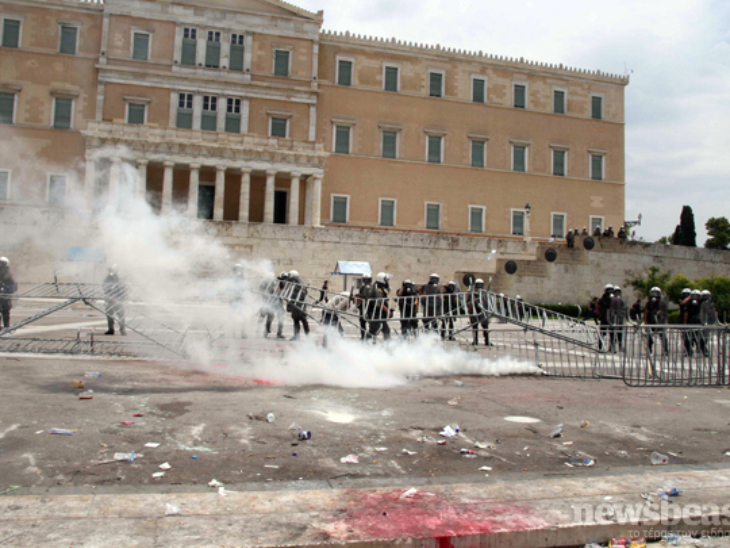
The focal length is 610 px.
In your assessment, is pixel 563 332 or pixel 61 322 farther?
pixel 61 322

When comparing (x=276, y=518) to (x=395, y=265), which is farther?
(x=395, y=265)

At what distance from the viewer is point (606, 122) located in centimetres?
5292

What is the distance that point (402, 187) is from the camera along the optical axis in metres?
47.1

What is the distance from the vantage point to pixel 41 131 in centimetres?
4141

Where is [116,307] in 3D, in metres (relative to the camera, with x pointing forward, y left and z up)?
(12.17, 4.93, -0.67)

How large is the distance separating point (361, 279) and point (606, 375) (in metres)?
5.49

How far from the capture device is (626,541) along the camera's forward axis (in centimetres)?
419

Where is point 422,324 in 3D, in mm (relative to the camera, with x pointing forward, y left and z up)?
(11848, -1120, -974)

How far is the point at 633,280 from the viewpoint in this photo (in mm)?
35450

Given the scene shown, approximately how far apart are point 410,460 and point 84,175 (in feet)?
130

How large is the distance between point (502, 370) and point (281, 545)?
27.4 ft

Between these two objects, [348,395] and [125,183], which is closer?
[348,395]

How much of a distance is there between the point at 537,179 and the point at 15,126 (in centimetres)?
3900

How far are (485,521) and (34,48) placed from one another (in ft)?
155

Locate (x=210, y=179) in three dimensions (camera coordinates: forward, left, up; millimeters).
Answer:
(41183, 10427, 6379)

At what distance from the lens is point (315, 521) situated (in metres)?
4.02

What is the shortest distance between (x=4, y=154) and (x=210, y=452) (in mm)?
45535

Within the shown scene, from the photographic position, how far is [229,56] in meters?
43.7

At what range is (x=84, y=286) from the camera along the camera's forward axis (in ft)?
40.4

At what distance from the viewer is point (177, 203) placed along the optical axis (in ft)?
131

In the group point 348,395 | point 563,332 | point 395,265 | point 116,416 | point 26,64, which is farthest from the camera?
point 26,64

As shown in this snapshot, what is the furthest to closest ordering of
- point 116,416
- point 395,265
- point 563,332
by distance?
point 395,265
point 563,332
point 116,416
